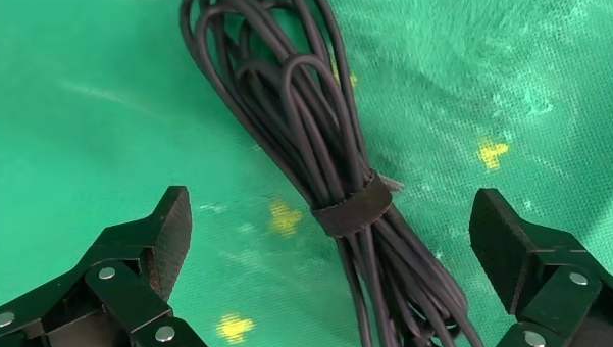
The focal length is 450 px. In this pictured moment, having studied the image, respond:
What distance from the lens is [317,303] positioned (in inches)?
7.72

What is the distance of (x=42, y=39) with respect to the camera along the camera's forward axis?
17.9cm

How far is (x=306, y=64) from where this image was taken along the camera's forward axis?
15.3cm

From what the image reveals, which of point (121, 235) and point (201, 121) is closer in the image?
point (121, 235)

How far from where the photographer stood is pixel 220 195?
188mm

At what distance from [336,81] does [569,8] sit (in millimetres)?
89

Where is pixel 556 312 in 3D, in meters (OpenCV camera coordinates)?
(0.051, 0.029, 0.091)

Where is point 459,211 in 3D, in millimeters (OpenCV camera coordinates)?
(62, 16, 180)

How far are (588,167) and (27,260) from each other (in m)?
0.246

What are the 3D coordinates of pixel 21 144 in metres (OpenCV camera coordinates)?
(-0.123, -0.013, 0.191)

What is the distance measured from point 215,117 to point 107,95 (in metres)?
0.046

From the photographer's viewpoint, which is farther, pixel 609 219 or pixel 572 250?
pixel 609 219

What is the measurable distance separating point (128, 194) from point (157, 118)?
37mm

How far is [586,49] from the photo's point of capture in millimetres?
162

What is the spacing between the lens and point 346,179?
159 mm

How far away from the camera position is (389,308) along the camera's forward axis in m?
0.168

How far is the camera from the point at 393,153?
0.580ft

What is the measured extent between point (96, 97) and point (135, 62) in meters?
0.023

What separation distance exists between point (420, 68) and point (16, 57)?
16.4 centimetres

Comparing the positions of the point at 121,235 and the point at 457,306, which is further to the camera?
the point at 457,306

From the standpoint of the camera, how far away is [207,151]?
18.4cm
